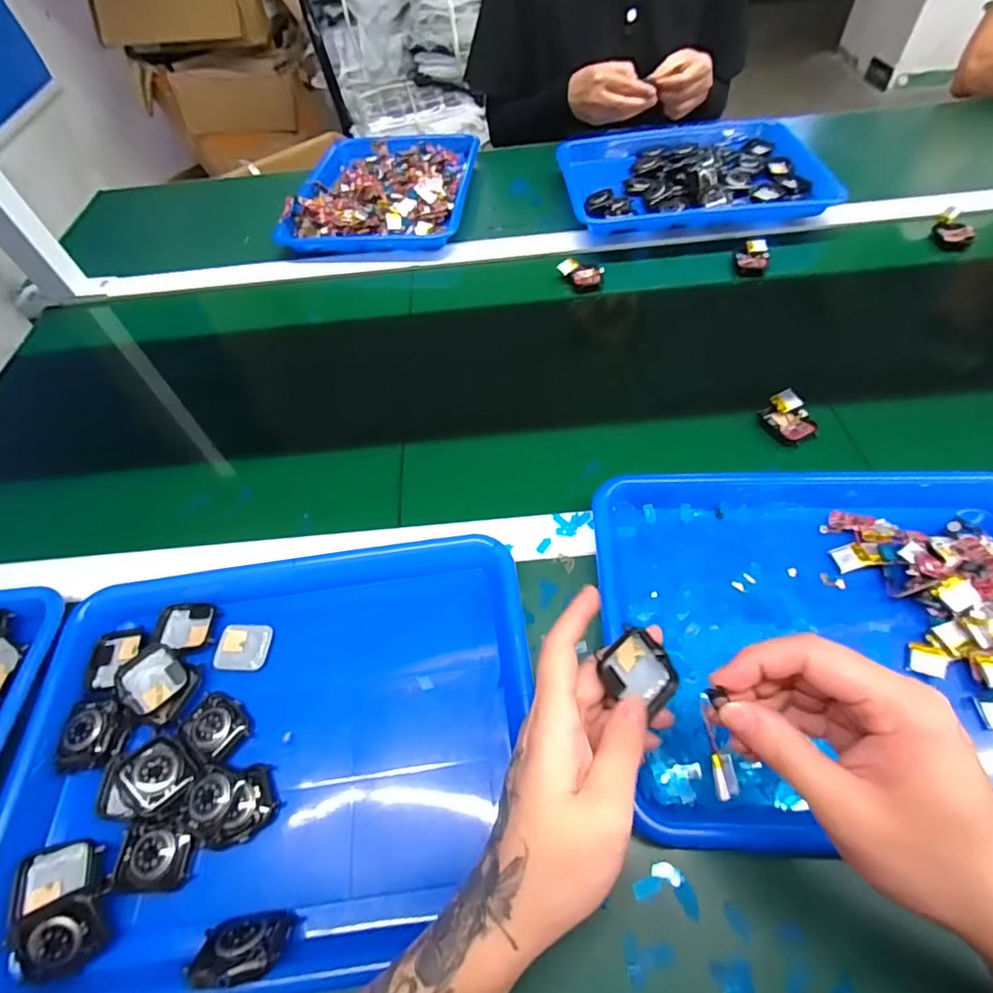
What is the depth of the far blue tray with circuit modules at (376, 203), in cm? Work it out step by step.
Edges: (287, 199), (468, 193)
Actual size ≈ 27.0 cm
Apparent size = √((468 − 287)² + (199 − 193)²) = 181 px
Focal length ≈ 520 px
Distance from the camera = focal length × actual size ÷ apparent size = 520 × 27.0 ÷ 181 = 77.6 cm
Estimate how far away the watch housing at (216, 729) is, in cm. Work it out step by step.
Edges: (188, 752), (241, 704)
Actual size ≈ 4.9 cm
Apparent size = √((241 − 188)² + (752 − 704)²) = 72 px
Distance from the camera = focal length × actual size ÷ apparent size = 520 × 4.9 ÷ 72 = 35.4 cm
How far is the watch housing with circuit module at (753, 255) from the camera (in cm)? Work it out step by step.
Edges: (751, 238), (751, 277)
Actual size ≈ 4.8 cm
Apparent size = 277 − 238 = 39 px
Distance from the camera = focal length × actual size ÷ apparent size = 520 × 4.8 ÷ 39 = 64.0 cm
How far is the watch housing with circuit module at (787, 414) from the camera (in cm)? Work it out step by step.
Edges: (772, 395), (800, 444)
Actual size ≈ 5.2 cm
Apparent size = √((800 − 772)² + (444 − 395)²) = 56 px
Distance from the camera = focal length × actual size ÷ apparent size = 520 × 5.2 ÷ 56 = 48.3 cm
